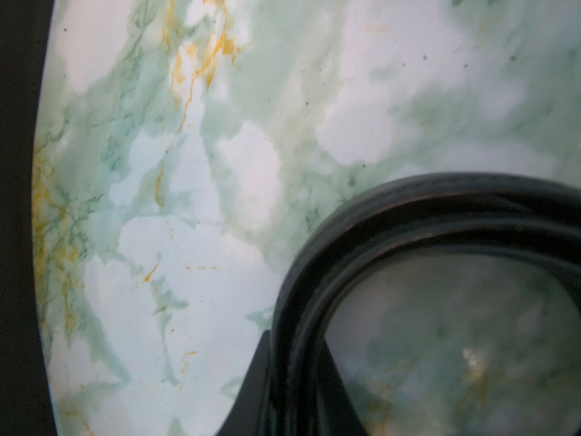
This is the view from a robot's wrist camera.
Where along the depth axis is the surface at 557,71, counting from the camera (cm)? Answer: 6.9 cm
Depth of the surface at 450,96 from the viewer (cm)? Answer: 7.6 cm
Estimate the extra distance from the camera to the surface at 331,328 compared with the surface at 339,379. I need it in cm. Answer: 2.7 cm
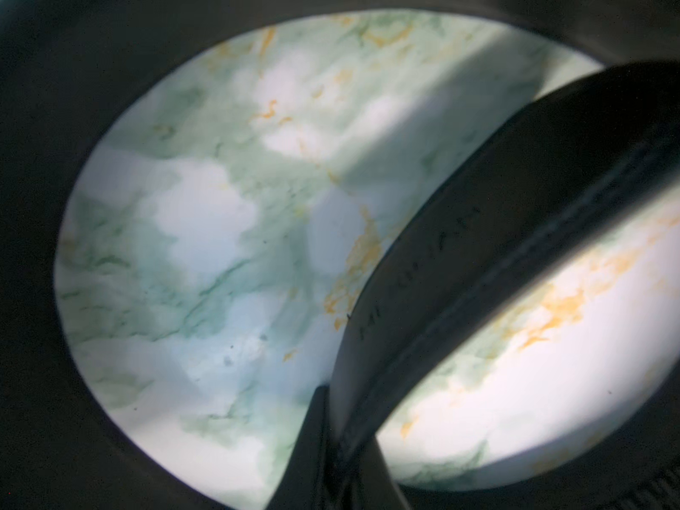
Where along the depth axis is the surface at 267,346, counting from the camera (cm)? Answer: 9.0 cm
Depth of the surface at 134,289 from the viewer (cm)? Answer: 8.1 cm
Estimate the extra distance from the camera to the surface at 183,371 compared with the surface at 236,63. I need it in cm. Answer: 3.5 cm
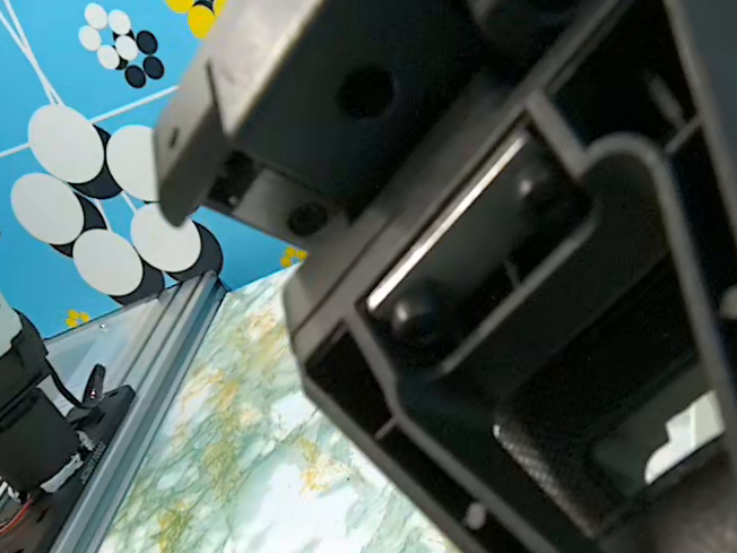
Where along the depth axis is the surface at 599,15, counting from the camera (cm)? Answer: 7.8 cm
Depth of the surface at 669,28 from the viewer (cm)? Answer: 7.8 cm
Estimate the extra distance from the camera to the surface at 185,417 compared with the surface at 487,34. I need it in cm. Answer: 50.2 cm
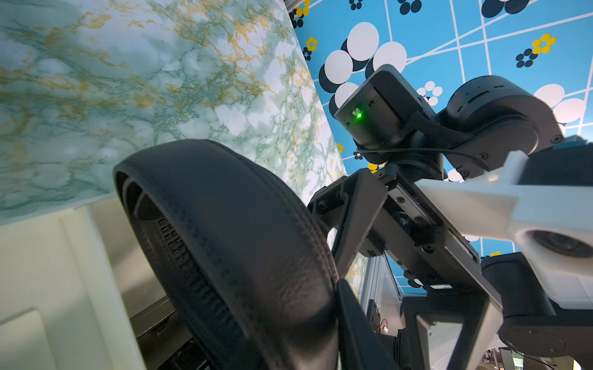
Where along the depth axis is the surface at 350,165, counting from the camera (cm)? Answer: 62.8 cm
Depth of the surface at 406,264 from the viewer (cm)? Answer: 17.8 cm
Estimate the extra distance from the camera to the surface at 144,51 compared with the surface at 477,328. I need it in cm. Answer: 7.1 cm
